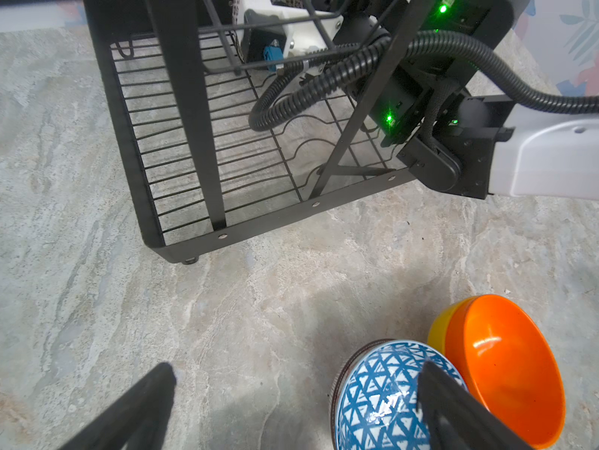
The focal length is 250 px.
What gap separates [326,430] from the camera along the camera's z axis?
9.63 inches

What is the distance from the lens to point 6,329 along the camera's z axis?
21.9cm

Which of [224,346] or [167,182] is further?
[167,182]

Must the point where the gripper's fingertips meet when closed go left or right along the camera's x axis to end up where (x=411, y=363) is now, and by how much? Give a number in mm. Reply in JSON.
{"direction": "right", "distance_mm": 89}

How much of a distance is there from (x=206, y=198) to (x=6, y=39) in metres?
0.379

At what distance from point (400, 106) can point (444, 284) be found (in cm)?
22.3

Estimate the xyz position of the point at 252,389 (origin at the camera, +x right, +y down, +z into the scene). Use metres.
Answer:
(-0.046, 0.150, 0.243)

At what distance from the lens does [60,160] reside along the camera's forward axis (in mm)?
274

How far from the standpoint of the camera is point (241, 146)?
1.056 ft

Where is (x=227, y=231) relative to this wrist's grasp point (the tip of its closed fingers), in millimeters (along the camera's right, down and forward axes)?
(-63, -47, 132)

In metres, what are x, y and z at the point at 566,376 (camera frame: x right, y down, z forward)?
(0.337, 0.178, 0.317)

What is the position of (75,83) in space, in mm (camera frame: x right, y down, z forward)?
(-272, -161, 306)

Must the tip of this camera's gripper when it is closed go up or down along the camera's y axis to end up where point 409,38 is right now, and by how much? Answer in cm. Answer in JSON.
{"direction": "up", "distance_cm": 13.2}

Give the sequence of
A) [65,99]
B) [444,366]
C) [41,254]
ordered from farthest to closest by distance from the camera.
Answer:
[65,99] > [41,254] > [444,366]

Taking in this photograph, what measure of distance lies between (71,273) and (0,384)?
94 millimetres

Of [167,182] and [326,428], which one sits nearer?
[326,428]

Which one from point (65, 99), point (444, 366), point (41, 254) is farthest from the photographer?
point (65, 99)

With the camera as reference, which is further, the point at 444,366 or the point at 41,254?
the point at 41,254

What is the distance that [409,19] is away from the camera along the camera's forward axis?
0.108 meters

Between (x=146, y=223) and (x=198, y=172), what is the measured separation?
117 mm

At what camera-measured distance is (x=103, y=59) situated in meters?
0.264

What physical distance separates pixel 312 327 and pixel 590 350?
38.1cm

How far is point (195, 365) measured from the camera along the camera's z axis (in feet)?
0.787

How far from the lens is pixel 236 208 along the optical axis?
0.965 ft

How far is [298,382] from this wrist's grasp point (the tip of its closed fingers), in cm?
18.7

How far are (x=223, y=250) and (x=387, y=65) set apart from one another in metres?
0.225

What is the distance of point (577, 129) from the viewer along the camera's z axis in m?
0.160
